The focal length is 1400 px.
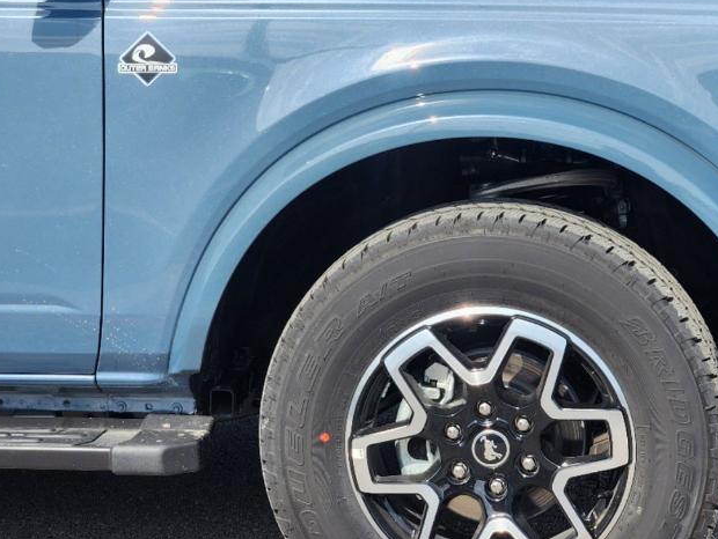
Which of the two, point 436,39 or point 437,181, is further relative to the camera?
point 437,181

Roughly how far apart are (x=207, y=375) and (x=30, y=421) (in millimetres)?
398

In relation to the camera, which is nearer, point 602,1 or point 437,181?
point 602,1

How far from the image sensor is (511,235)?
2.80 meters

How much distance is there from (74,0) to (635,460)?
4.82 feet

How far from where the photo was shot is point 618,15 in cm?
275

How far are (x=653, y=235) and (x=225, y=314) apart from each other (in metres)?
1.00

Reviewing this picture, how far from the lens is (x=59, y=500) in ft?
12.9

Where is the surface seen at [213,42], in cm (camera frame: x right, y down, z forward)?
(-29, -45, 284)

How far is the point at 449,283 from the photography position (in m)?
2.82

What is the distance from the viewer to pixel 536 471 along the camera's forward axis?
2.83m

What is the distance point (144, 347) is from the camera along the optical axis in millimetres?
2986

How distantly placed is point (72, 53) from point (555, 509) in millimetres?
1448

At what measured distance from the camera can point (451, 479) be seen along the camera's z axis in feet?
9.40

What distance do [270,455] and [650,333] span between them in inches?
32.7

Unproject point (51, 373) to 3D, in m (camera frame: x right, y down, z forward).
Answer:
(-0.66, 0.22, 3.05)

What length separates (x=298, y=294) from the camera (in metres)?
3.44

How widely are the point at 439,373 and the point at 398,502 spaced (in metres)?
0.31

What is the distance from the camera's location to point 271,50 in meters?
2.82

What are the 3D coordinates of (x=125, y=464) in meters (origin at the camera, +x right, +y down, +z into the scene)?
(-0.48, 0.40, 2.91)
